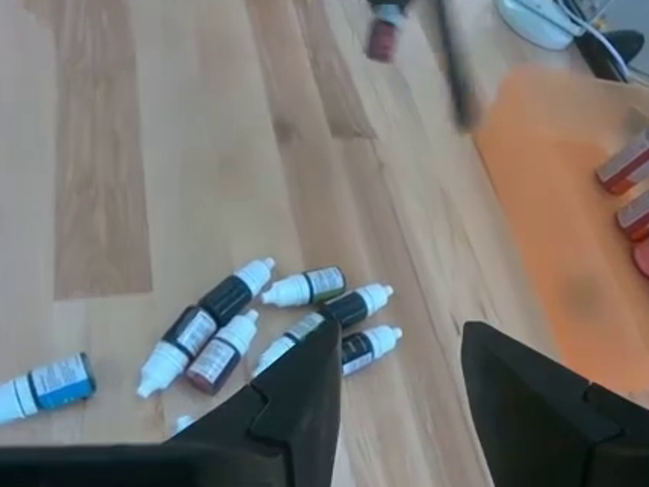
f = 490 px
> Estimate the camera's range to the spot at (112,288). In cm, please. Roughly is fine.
26 cm
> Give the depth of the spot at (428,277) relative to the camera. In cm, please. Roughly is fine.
33 cm
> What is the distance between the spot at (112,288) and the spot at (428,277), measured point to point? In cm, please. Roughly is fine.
19 cm
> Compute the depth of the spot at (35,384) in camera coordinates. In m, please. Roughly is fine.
0.21 m
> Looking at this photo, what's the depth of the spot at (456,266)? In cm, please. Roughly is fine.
34 cm
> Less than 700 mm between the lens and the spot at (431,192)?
yes
